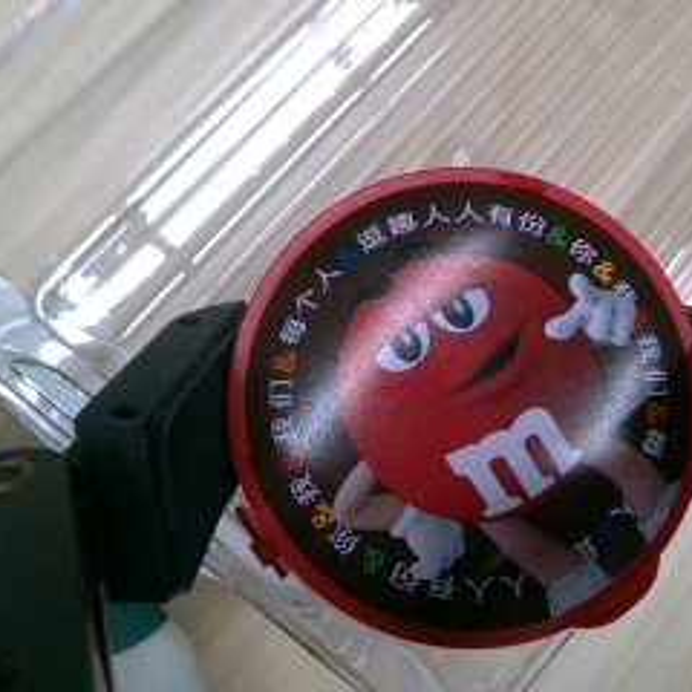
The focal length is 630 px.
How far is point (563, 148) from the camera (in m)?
0.220
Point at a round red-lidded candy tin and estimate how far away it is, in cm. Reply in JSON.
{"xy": [468, 382], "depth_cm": 7.2}
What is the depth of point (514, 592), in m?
0.071
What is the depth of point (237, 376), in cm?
7.5
